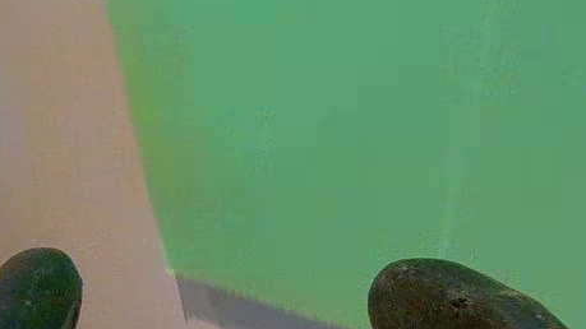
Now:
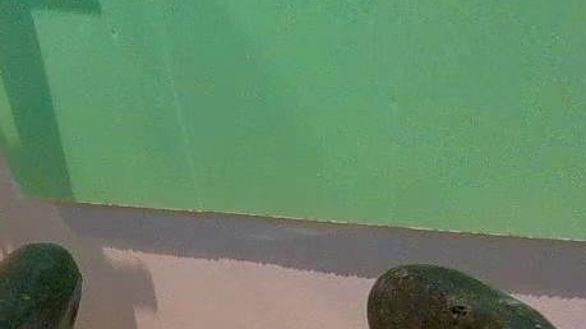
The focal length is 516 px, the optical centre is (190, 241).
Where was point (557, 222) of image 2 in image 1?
out of view
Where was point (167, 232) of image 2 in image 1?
out of view
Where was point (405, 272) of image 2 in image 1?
on the gripper
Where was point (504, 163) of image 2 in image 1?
out of view
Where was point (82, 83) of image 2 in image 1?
[285, 164]
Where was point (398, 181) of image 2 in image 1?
out of view
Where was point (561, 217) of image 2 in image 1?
out of view
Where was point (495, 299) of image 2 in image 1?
on the gripper
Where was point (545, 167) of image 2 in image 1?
out of view
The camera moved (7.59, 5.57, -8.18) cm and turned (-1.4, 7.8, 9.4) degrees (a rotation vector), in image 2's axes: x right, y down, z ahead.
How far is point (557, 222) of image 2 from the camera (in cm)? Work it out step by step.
Same point in image 1: out of view, so can't triangulate
Depth by eye ≈ 27.5 cm
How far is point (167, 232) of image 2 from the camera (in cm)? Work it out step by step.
Same point in image 1: out of view, so can't triangulate
Depth by eye ≈ 42.3 cm
